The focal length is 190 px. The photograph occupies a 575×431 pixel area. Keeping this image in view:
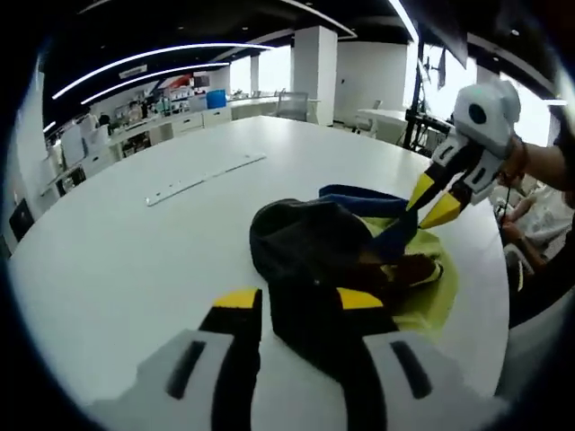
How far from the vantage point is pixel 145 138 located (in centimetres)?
325.2

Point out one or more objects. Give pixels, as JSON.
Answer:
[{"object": "round white table", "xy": [117, 242]}]

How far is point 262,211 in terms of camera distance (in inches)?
8.06

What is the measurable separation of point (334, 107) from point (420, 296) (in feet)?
17.56

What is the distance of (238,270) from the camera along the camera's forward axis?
18.5cm

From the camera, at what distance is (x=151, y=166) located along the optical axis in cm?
44.1

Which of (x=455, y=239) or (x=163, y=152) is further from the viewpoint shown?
(x=163, y=152)

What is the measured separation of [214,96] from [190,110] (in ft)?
1.70

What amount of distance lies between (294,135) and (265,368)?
65.4cm

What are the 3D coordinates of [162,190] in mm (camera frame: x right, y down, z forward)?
(-275, -42, 319)

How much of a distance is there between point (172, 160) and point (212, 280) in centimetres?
46.9

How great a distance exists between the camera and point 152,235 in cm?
21.6

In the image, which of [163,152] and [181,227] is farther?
[163,152]

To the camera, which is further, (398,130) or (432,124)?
(398,130)

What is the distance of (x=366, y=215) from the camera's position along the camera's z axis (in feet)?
0.63

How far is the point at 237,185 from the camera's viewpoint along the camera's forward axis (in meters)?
0.33

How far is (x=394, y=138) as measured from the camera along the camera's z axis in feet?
6.93

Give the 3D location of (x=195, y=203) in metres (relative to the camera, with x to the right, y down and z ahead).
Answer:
(-0.166, -0.013, 0.284)
